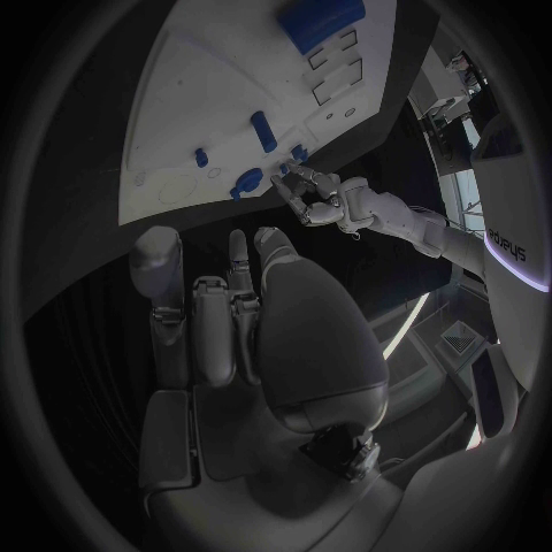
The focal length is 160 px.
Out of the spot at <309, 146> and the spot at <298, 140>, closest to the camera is the spot at <298, 140>.
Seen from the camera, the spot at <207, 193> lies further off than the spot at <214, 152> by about 10 cm.
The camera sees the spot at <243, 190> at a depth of 31 cm.
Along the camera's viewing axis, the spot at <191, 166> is 16 cm out.
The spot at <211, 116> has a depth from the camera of 11 cm.
